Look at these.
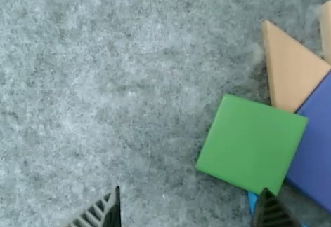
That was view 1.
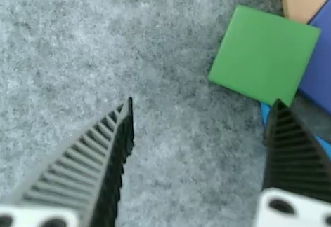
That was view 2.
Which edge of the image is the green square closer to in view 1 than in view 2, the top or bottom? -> bottom
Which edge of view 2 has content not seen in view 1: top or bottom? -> bottom
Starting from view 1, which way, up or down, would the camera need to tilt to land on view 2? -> down
